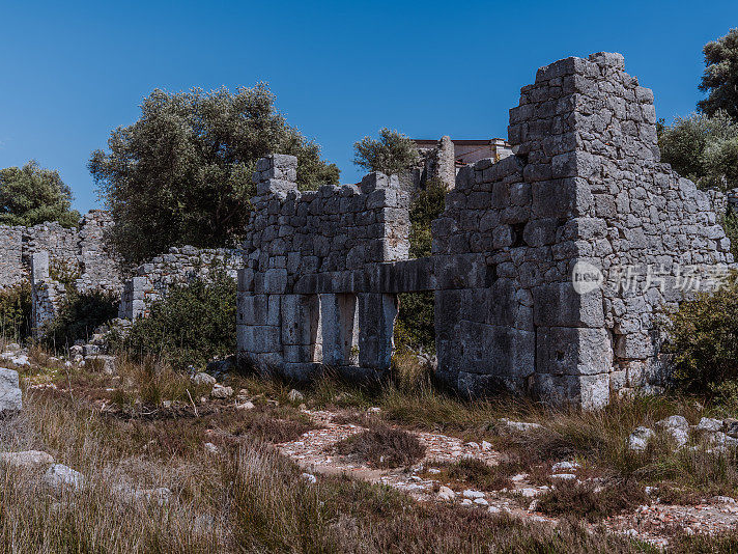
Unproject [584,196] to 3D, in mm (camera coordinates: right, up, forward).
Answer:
(2603, 972, 7649)

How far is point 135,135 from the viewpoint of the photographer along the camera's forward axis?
18060mm

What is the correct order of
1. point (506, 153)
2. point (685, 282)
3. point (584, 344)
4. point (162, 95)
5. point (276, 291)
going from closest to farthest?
point (584, 344) < point (685, 282) < point (276, 291) < point (162, 95) < point (506, 153)

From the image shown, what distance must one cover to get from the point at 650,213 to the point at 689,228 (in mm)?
1108

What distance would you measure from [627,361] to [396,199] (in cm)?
426

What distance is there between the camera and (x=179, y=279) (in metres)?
15.3

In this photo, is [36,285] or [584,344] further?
[36,285]

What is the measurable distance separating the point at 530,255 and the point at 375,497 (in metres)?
4.09

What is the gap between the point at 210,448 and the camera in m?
6.70

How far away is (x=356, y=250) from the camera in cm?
1058

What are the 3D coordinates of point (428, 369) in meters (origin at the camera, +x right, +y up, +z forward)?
(0.92, -1.42, 9.76)

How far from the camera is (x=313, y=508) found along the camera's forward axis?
4.43 meters

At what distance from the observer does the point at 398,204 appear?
1019 centimetres

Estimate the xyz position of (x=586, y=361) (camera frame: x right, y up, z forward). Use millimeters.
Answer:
(2565, -998, 7467)

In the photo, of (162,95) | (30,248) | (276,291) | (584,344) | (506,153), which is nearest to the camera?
(584,344)

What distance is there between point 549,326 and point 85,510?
5496 millimetres

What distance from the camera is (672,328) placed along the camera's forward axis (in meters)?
8.38

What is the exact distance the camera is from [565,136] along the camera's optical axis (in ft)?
25.5

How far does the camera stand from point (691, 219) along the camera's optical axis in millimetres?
9178

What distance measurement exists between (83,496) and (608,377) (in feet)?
19.4

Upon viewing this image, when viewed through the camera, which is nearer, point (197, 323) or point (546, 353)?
point (546, 353)

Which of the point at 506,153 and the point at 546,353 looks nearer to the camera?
the point at 546,353

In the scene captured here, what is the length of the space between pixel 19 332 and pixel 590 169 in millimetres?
18874
